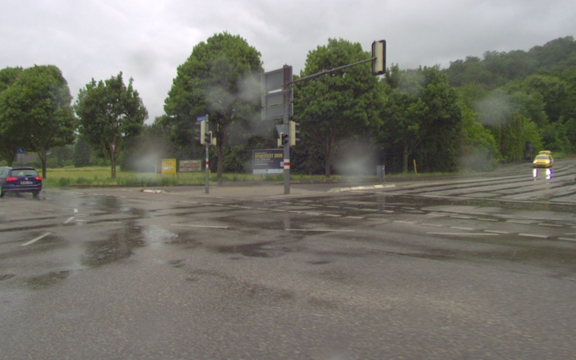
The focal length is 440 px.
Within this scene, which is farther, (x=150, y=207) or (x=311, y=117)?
(x=311, y=117)

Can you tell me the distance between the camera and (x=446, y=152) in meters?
44.1

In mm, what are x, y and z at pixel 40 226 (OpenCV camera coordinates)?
(-6167, 1135, 10568)

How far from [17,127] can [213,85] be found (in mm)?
19599

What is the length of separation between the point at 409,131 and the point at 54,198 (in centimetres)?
3324

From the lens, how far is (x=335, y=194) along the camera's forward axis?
69.0 feet

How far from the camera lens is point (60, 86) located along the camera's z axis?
4115cm

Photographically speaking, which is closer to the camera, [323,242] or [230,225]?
[230,225]

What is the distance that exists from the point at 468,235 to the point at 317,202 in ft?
26.8

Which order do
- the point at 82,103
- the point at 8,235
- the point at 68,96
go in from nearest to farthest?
the point at 8,235
the point at 82,103
the point at 68,96

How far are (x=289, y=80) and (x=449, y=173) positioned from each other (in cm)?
2819

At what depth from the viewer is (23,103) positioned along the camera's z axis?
37.6 meters

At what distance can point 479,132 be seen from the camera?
53.8 meters

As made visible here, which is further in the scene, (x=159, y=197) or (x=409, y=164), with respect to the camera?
(x=409, y=164)

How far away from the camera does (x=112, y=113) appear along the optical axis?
120ft

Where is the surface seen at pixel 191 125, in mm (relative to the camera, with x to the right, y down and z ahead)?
(-8358, -4606, 37267)

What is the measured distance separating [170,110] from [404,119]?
2040 centimetres

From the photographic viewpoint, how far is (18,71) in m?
47.4

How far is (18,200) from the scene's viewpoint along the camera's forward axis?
752 inches

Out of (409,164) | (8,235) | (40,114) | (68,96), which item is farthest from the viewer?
(409,164)

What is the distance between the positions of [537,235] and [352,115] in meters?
25.6

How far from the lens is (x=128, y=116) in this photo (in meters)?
37.3

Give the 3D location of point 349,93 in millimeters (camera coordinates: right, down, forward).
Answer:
(4693, -6521, 33811)
